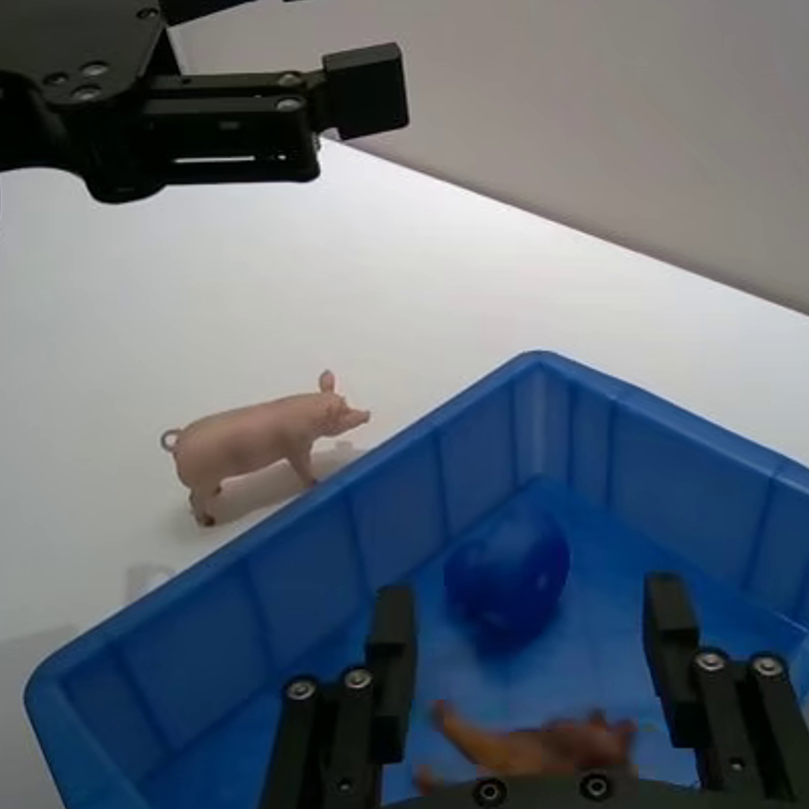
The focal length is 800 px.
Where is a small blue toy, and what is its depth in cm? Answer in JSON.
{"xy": [505, 574], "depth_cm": 30.9}
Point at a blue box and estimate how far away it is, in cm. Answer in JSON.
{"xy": [155, 710], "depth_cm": 27.1}
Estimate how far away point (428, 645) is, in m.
0.325
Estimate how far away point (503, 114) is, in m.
0.628
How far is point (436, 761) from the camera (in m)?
0.288
